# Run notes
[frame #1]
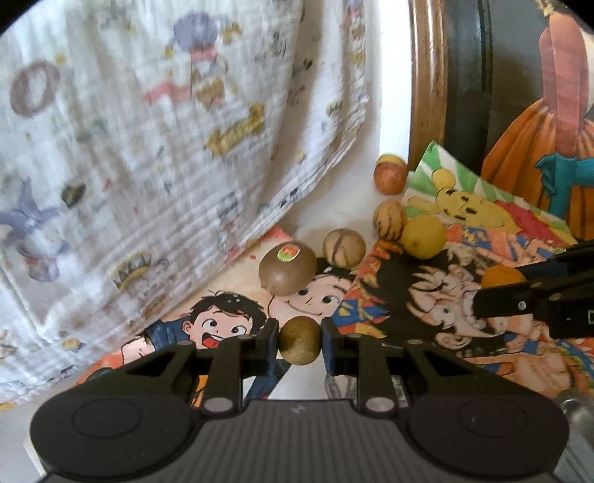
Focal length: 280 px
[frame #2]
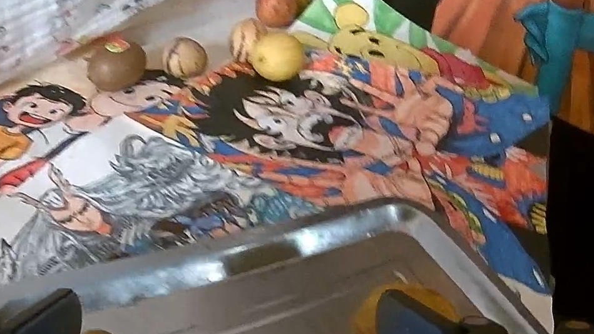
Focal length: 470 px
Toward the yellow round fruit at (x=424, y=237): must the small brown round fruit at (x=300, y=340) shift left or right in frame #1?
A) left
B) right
B) right
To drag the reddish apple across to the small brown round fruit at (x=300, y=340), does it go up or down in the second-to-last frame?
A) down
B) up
A) down
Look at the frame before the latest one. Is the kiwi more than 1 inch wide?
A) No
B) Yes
B) Yes
